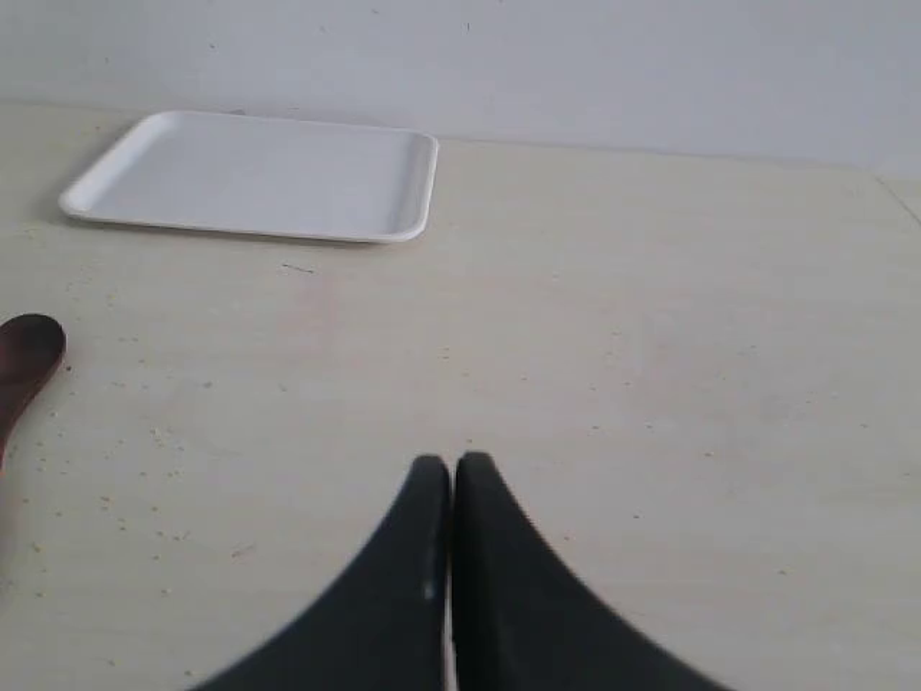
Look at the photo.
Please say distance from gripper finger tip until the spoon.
around 34.2 cm
